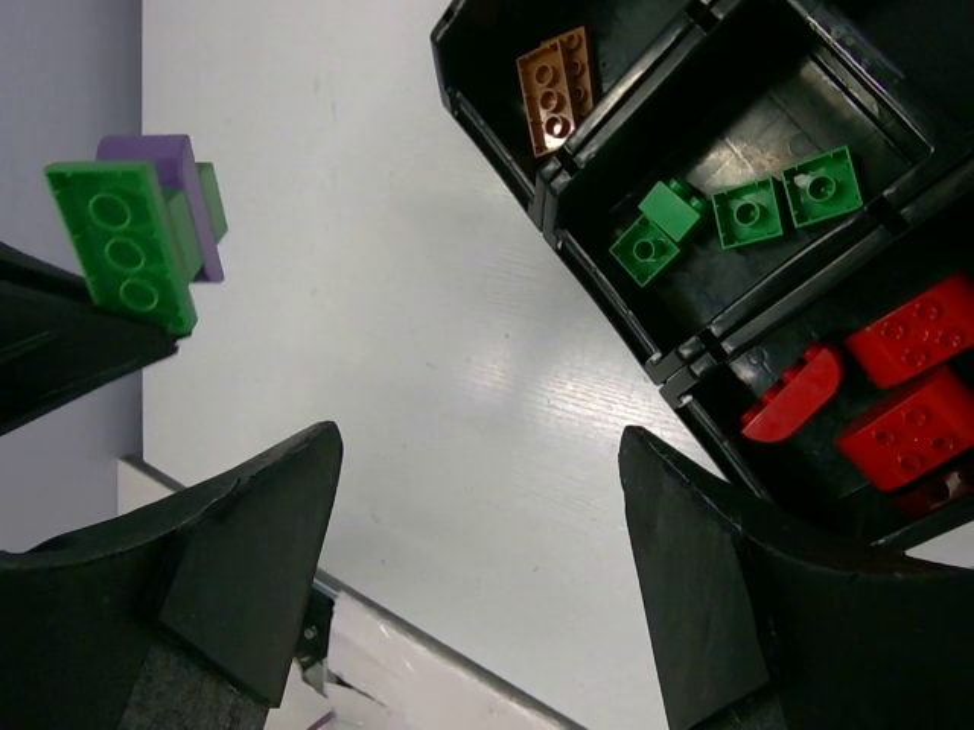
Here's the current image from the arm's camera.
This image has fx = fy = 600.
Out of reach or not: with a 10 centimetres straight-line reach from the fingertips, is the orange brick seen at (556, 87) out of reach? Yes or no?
yes

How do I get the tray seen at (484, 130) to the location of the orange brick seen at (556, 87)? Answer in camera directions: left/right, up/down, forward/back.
right 4.5 centimetres; up 2.3 centimetres; back 1.0 centimetres

